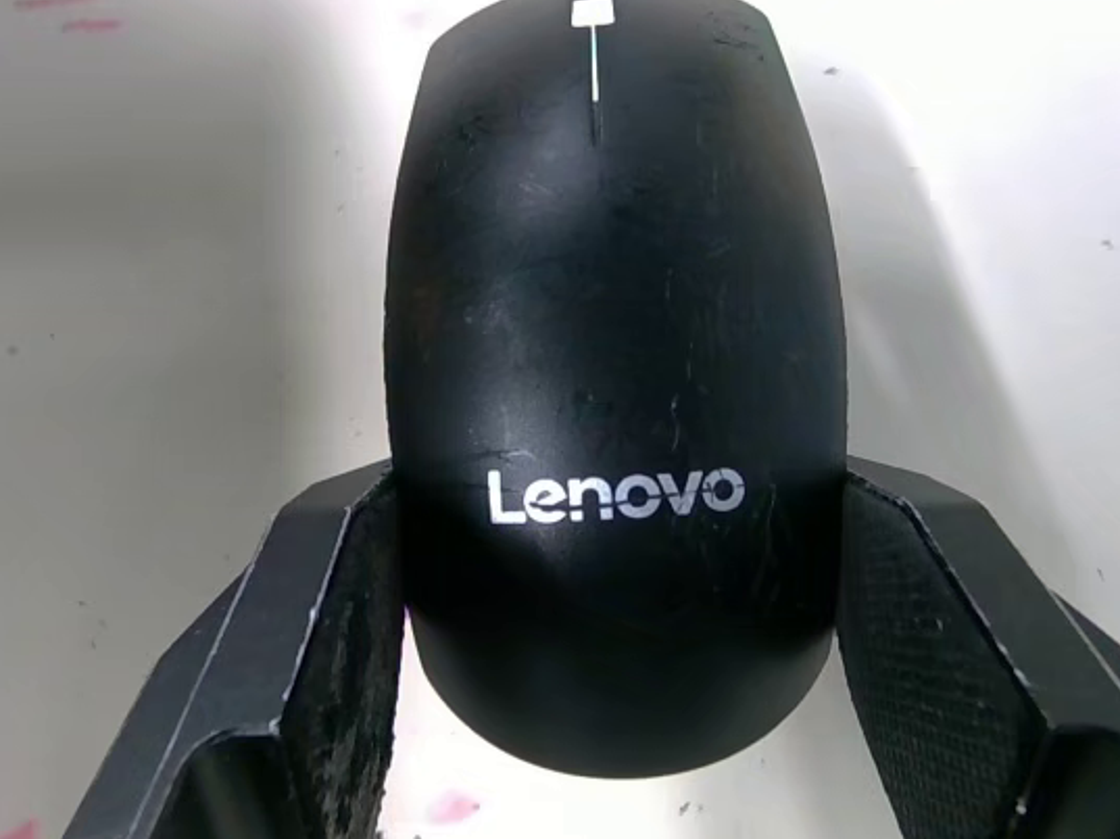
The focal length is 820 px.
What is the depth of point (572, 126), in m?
0.09
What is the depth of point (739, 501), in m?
0.08
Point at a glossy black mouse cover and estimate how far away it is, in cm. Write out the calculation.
Location: (616, 324)
Endpoints: (386, 375), (843, 375)
Size in pixels = 843 - 386 = 457 px
True size: about 5.1 cm
Distance = focal length * true size / size in pixels = 820 * 5.1 / 457 = 9.2 cm
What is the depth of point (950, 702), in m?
0.07
